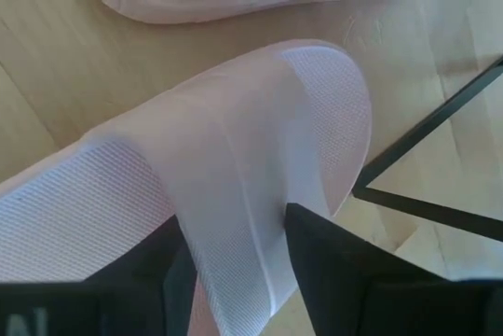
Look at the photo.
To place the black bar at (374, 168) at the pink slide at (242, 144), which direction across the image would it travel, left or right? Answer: left
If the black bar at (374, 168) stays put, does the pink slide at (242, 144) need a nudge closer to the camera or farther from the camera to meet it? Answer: farther
